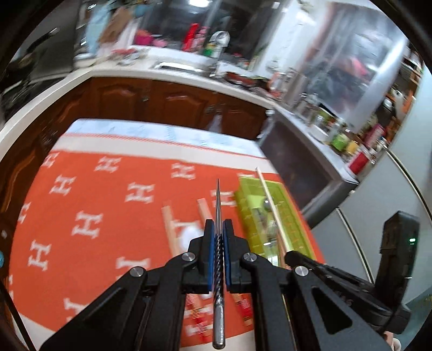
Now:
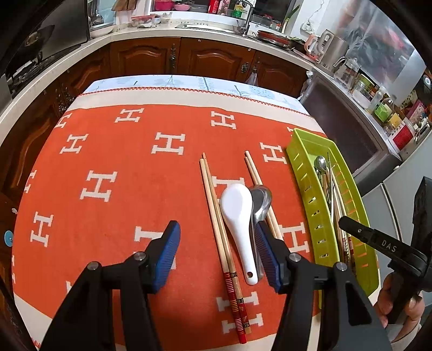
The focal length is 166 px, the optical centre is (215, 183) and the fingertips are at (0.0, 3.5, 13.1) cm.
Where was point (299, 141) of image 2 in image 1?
[244, 188]
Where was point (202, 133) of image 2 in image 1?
[167, 184]
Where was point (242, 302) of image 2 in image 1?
[198, 311]
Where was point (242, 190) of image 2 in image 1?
[195, 230]
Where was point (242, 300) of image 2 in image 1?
[198, 310]
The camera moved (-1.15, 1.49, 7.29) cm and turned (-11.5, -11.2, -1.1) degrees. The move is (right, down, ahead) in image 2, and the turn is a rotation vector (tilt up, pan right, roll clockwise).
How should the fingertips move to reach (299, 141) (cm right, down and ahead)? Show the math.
Match in image 1: (244, 188)
Lens distortion: too large to triangulate
Depth ≈ 23.9 cm
Right of the camera ≈ 13.7 cm
Down from the camera ≈ -6.8 cm
Offset = (right, down, depth) - fingertips = (13.7, -6.8, 23.9) - (0.0, 3.5, 13.1) = (13.7, -10.3, 10.8) cm
If I closed now, would that point be between the fingertips? no
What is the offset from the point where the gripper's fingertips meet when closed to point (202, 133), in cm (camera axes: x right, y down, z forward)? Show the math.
Match in image 1: (167, 184)
Lens distortion: too large to triangulate
Depth ≈ 26.3 cm
Right of the camera ≈ -2.1 cm
Down from the camera ≈ -8.1 cm
Offset = (right, down, depth) - fingertips = (-2.1, -8.1, 26.3) - (0.0, 3.5, 13.1) = (-2.1, -11.6, 13.2) cm
If I closed now, would that point be between the fingertips? no
